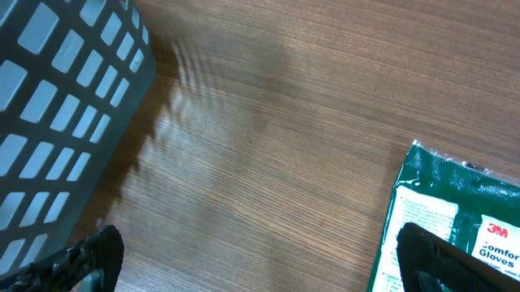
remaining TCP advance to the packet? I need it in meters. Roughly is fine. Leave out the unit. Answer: 0.12
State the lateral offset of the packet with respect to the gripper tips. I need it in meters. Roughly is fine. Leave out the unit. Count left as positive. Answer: -0.18
